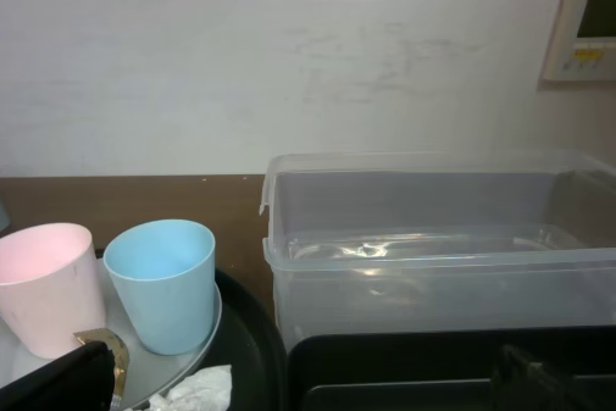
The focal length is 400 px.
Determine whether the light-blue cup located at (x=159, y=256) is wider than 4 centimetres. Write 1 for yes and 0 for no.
1
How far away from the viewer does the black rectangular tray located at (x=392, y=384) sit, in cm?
28.7 centimetres.
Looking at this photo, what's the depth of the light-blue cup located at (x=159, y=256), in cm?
32.0 centimetres.
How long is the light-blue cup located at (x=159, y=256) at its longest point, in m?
0.102 metres.
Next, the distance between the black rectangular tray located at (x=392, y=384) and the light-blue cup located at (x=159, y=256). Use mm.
205 millimetres.
